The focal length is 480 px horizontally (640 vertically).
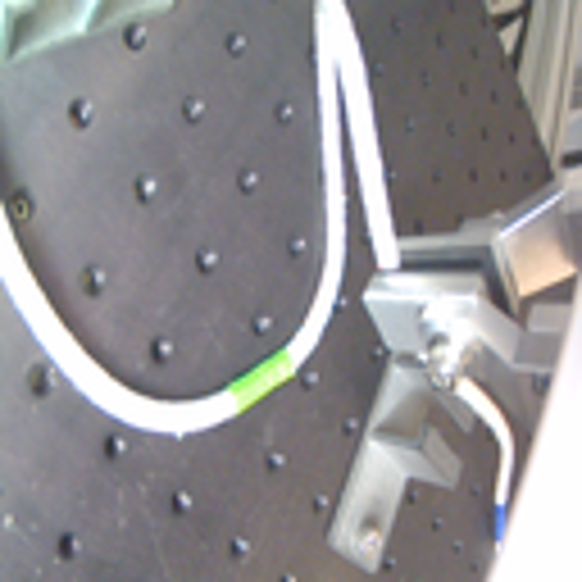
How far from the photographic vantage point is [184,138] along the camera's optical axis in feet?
0.44

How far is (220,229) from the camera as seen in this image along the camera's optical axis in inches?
5.54

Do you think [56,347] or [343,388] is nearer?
[56,347]

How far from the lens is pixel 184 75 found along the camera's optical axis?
0.13 meters

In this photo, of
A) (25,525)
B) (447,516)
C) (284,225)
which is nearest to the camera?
(25,525)

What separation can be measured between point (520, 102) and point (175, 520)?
267 mm

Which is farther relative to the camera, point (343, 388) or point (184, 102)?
point (343, 388)

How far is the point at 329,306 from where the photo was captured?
0.528 feet

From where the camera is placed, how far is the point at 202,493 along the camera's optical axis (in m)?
0.14

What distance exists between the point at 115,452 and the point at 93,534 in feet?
0.06

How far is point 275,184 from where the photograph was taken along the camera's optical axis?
15.3 centimetres

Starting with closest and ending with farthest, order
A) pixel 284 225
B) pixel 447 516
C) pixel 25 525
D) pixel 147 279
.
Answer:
pixel 25 525 < pixel 147 279 < pixel 284 225 < pixel 447 516

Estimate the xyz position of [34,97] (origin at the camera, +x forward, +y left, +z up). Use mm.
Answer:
(108, 65, 37)

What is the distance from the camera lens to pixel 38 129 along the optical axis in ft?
0.36

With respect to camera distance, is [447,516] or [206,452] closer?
[206,452]

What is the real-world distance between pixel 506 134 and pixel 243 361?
0.20 metres

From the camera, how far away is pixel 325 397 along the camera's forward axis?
16.5 cm

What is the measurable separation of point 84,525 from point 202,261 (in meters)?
0.07

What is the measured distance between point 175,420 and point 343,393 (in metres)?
0.07

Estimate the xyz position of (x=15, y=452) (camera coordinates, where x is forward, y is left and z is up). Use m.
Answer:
(0.104, 0.067, -0.030)

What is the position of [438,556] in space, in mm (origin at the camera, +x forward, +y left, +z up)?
(207, -72, -95)

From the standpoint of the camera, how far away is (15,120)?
10.5 cm

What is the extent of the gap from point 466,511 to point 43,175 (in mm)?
217
